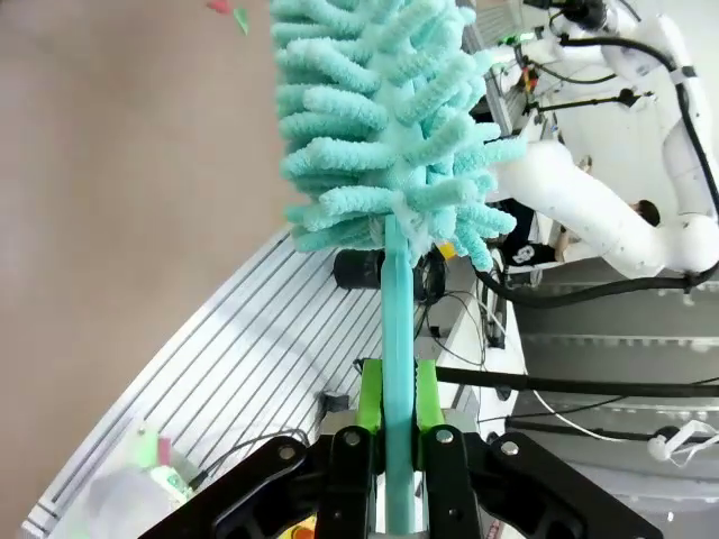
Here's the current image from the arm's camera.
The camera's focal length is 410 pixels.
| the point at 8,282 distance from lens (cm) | 24.0 |
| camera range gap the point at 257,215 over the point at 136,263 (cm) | 11.5 |
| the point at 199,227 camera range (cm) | 39.3 |
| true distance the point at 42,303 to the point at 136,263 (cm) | 10.0 |
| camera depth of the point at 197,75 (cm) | 37.8 |
